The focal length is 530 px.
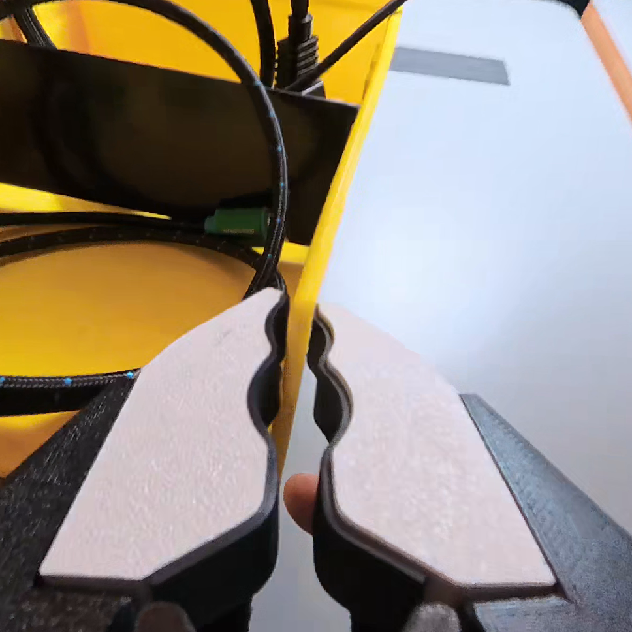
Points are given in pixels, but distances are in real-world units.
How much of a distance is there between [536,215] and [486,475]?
12.11 inches

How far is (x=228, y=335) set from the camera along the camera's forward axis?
0.354ft

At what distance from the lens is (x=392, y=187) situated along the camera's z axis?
35.0 cm

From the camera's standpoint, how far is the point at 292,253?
0.268m

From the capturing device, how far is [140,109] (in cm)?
22.6

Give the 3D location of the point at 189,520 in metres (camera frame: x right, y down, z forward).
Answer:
(-0.017, 0.027, 0.069)

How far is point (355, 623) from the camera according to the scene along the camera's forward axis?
0.621 ft

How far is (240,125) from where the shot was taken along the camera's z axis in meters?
0.223

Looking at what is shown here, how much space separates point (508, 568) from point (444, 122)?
389mm

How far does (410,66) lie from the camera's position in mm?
450

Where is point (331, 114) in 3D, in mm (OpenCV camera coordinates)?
(6, -80, 211)

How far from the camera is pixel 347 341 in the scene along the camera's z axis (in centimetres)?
10.8

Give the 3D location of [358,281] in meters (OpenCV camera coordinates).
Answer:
(0.024, -0.020, 0.296)

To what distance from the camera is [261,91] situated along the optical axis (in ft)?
0.666

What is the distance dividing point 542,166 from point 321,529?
37.4 centimetres
